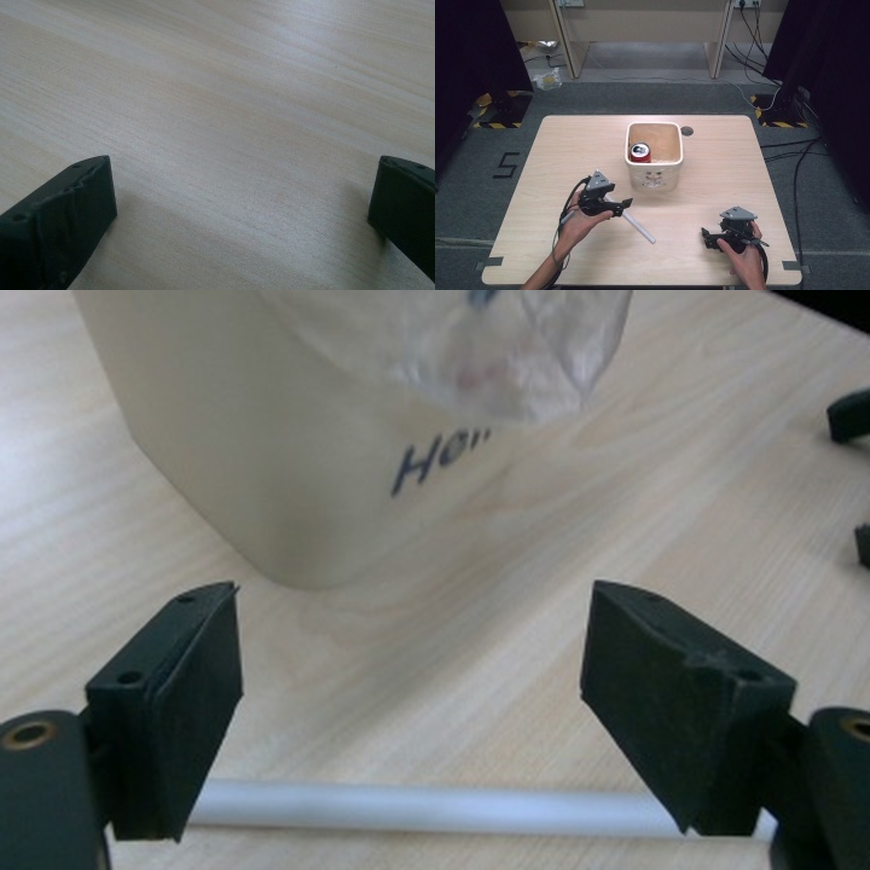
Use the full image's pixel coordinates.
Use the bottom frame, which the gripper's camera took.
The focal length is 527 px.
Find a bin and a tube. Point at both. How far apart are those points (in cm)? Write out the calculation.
Bin: pixel (261, 445), depth ≈ 14.4 cm
Tube: pixel (406, 806), depth ≈ 15.7 cm
Difference across the image ≈ 11.2 cm
Depth difference = 15.7 - 14.4 = 1.3 cm
Total distance = √(difference across the image² + depth difference²) = √(11.2² + 1.3²) = 11.3 cm
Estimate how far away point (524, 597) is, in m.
0.208
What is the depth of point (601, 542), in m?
0.230
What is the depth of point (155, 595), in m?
0.190
